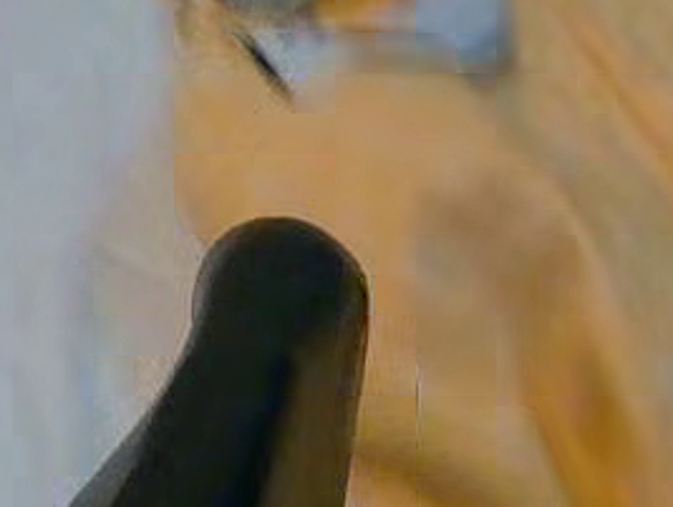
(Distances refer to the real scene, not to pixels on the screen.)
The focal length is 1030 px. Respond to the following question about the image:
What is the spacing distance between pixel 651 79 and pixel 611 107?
3.2cm

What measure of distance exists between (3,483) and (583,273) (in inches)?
5.98

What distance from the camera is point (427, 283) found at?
25.1cm

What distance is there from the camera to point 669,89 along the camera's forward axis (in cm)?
35.1

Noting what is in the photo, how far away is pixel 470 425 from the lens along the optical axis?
0.769ft

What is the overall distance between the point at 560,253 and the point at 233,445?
194 mm

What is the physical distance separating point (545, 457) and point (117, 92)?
9.45 inches

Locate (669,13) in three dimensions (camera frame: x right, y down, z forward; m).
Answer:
(0.135, -0.097, 0.398)

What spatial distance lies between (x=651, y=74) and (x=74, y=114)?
0.211 metres

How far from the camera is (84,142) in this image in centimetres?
37.8

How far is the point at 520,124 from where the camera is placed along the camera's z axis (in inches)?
11.89

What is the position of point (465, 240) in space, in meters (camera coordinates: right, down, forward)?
(0.032, -0.003, 0.255)

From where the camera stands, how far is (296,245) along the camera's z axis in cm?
10.1

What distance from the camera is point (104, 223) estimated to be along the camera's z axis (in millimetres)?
341

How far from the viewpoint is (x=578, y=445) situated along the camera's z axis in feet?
0.747

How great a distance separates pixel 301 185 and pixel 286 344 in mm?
198

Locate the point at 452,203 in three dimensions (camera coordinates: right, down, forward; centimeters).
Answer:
(3.0, -1.3, 26.1)

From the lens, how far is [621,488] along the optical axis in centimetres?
22.1
